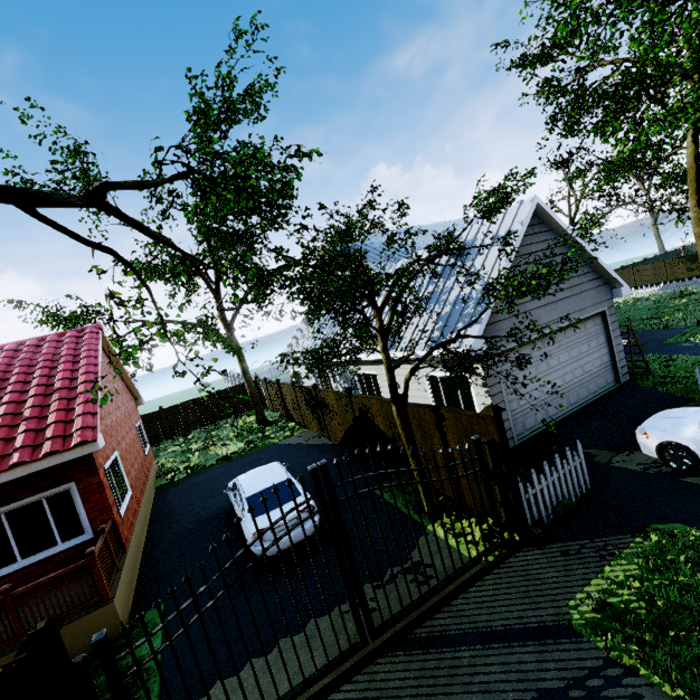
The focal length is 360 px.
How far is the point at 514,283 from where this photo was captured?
527cm

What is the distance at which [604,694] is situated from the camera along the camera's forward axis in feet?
13.4

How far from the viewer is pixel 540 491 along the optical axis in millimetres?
7768

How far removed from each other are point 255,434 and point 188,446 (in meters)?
4.82

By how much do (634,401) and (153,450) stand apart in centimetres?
2517

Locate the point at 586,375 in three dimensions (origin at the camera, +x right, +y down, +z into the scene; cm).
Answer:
(724, 77, 1094)

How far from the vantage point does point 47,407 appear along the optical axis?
900cm

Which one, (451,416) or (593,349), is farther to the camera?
(593,349)

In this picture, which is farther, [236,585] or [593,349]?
[593,349]

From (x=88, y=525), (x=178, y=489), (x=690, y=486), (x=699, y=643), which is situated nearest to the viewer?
(x=699, y=643)

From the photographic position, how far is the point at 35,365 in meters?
10.6

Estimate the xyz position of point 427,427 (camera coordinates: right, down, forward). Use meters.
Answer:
(1.87, 1.87, 8.57)

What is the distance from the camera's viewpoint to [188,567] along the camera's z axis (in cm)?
870

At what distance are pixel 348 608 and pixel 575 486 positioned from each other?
520 centimetres

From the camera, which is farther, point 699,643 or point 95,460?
point 95,460

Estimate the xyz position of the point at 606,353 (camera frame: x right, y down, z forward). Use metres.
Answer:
(8.21, 0.13, 11.42)

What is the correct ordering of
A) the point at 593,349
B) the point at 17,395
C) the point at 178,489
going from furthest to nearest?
the point at 178,489 → the point at 593,349 → the point at 17,395

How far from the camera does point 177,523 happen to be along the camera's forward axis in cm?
1132

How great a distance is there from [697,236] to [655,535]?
49.5 ft

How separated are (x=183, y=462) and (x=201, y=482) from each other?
398 centimetres

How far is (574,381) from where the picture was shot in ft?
35.0

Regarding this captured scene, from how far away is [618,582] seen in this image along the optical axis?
5.36 m

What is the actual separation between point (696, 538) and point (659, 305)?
80.8 feet
